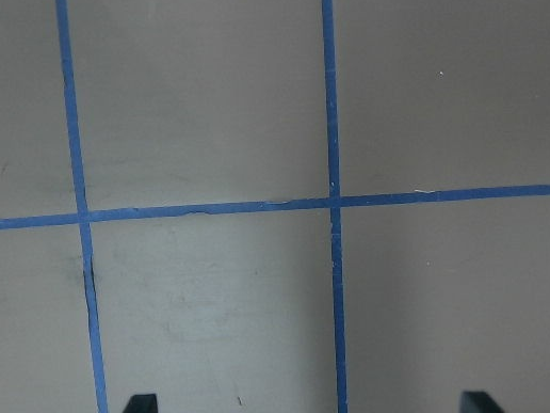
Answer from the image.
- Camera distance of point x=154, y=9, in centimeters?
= 45.2
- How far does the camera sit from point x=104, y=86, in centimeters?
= 45.8
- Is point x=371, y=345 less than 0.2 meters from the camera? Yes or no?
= no
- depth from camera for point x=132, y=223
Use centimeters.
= 47.0
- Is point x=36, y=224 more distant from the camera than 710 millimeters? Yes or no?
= no
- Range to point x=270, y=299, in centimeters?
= 47.8
